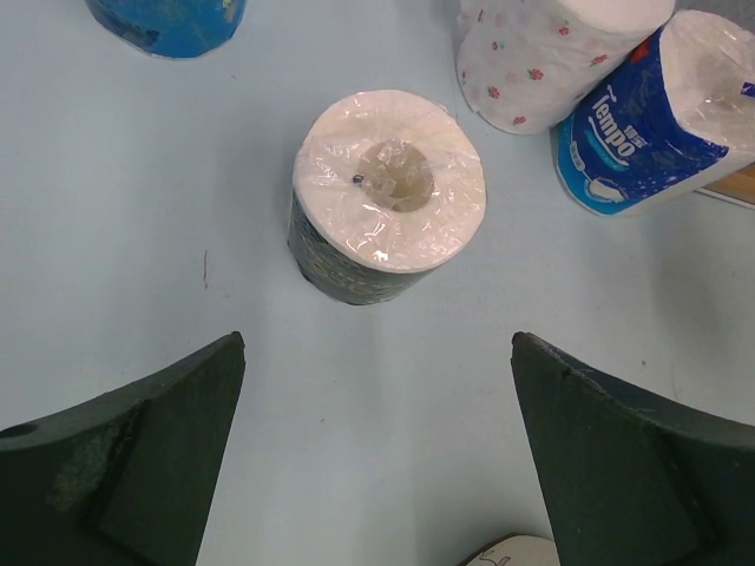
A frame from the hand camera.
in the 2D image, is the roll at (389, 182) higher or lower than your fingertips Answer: Higher.
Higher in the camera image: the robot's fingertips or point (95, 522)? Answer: The robot's fingertips.
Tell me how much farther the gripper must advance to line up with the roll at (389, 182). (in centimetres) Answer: 10.6 centimetres.
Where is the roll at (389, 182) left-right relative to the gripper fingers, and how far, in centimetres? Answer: Right 0.6 centimetres.
